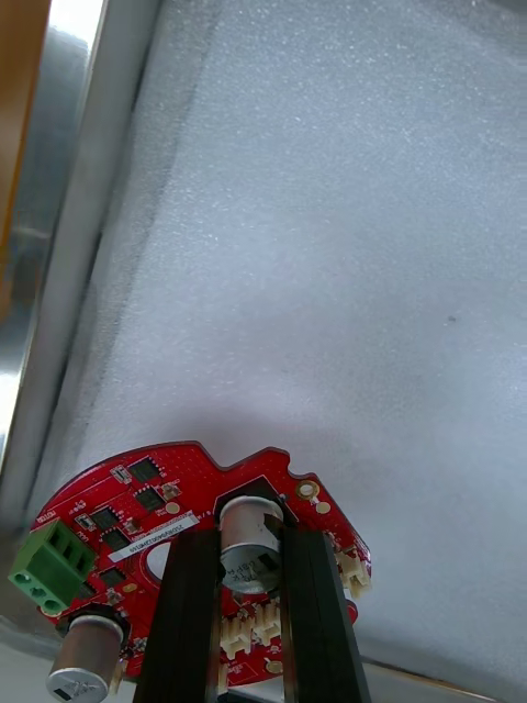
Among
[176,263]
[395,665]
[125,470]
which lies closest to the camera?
[125,470]

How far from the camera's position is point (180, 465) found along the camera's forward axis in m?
0.10

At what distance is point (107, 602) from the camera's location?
11.8cm

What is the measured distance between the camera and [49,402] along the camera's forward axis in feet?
0.45

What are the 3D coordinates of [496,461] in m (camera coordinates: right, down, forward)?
(0.087, 0.043, 0.153)

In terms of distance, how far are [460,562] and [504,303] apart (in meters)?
0.11

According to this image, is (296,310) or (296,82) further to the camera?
(296,310)

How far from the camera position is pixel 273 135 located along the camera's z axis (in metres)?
0.12

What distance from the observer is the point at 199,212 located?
0.12 meters

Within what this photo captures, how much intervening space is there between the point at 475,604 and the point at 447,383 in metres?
0.11

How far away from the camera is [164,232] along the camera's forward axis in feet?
0.41

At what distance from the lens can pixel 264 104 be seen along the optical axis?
11.3cm

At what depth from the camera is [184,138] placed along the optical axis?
0.12 metres

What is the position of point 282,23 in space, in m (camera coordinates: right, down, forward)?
(0.007, -0.079, 0.106)

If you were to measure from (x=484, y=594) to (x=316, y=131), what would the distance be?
19.0 centimetres

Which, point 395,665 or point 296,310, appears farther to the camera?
point 395,665

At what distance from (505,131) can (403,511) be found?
0.426 ft

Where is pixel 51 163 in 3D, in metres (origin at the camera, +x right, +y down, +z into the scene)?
(-0.045, -0.040, 0.096)

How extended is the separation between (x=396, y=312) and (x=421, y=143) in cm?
4.8

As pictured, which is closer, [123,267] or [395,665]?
[123,267]

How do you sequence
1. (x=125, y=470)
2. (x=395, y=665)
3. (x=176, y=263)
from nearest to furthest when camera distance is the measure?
(x=125, y=470), (x=176, y=263), (x=395, y=665)

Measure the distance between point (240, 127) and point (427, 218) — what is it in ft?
0.19

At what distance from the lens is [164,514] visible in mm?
109
